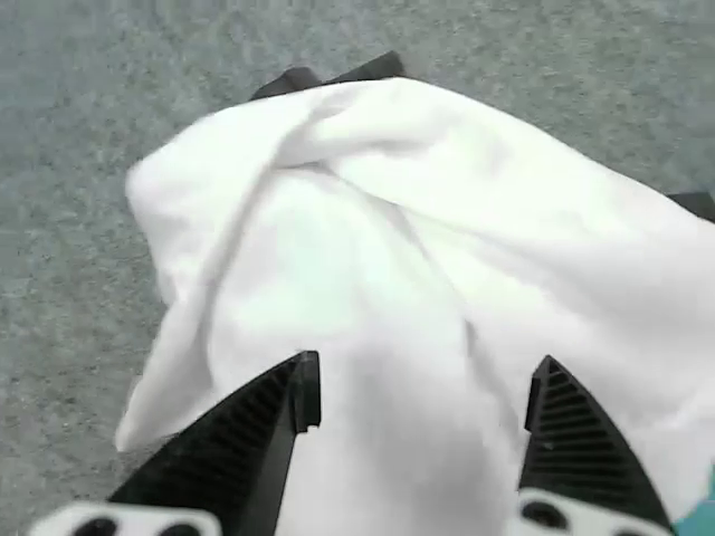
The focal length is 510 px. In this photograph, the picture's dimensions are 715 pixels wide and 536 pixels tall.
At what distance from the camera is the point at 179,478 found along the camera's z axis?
0.276 feet

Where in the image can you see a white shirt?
[368,225]

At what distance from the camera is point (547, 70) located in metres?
0.25

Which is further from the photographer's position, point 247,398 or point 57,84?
point 57,84

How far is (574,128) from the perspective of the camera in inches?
9.91

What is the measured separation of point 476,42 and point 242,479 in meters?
0.24

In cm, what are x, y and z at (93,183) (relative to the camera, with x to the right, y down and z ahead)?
(-11.7, -3.7, 23.6)

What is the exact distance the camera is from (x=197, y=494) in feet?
0.27

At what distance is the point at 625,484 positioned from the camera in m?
0.08

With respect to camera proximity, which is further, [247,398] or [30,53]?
[30,53]

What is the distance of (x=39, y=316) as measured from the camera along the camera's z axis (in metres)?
0.23

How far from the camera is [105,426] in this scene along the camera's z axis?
232 mm

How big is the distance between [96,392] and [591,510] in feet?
0.72

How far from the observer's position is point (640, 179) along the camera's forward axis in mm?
252

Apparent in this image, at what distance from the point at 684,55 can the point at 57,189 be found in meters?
0.32

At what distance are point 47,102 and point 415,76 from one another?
0.18m

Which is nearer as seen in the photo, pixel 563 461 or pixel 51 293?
pixel 563 461

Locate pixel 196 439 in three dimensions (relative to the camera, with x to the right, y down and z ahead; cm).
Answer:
(-2.7, 3.2, 9.3)
